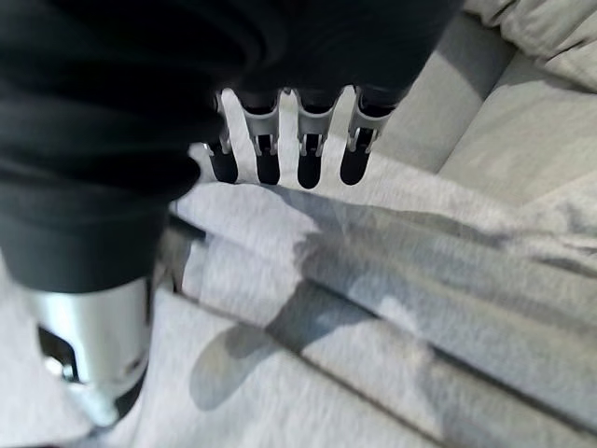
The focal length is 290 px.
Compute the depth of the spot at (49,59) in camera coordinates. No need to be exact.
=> 4 cm
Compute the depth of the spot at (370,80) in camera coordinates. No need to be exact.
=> 8 cm
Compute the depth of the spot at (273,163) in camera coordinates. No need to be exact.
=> 16 cm
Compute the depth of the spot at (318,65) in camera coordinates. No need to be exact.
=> 7 cm
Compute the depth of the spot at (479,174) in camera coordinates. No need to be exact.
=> 33 cm
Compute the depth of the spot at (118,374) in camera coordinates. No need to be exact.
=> 6 cm
